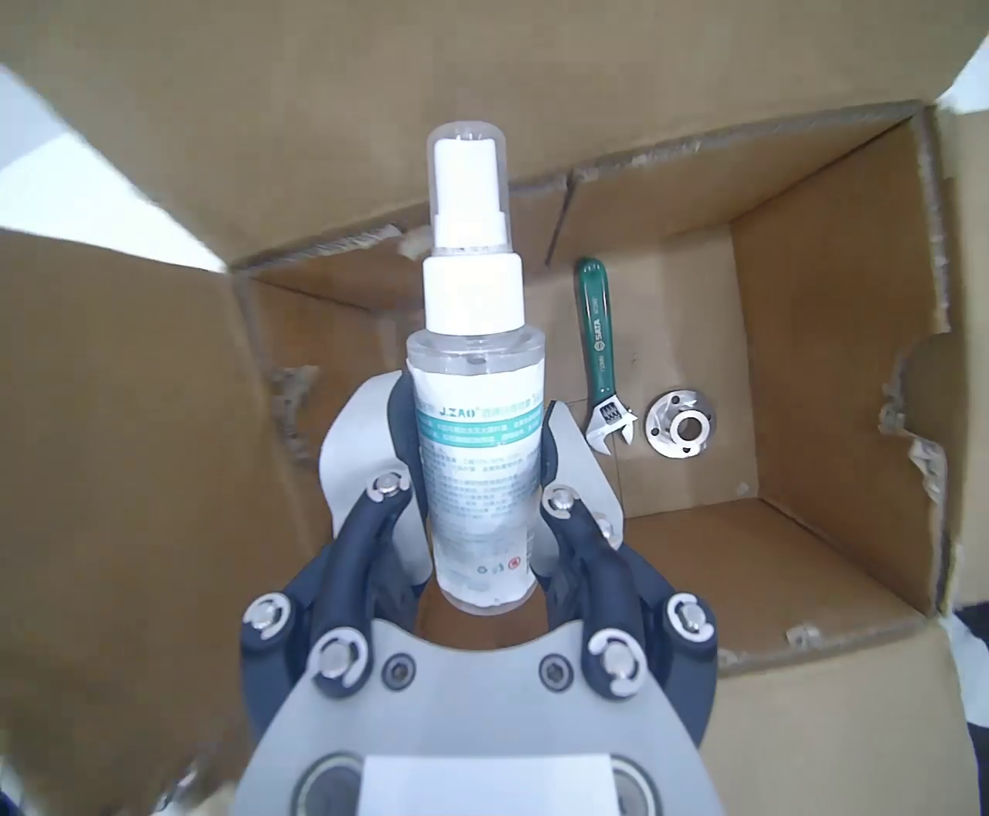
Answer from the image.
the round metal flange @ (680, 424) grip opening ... 0.053 meters
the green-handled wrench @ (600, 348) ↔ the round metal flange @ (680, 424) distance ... 0.088 meters
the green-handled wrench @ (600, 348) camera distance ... 0.285 meters
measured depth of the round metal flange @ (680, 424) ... 0.290 meters
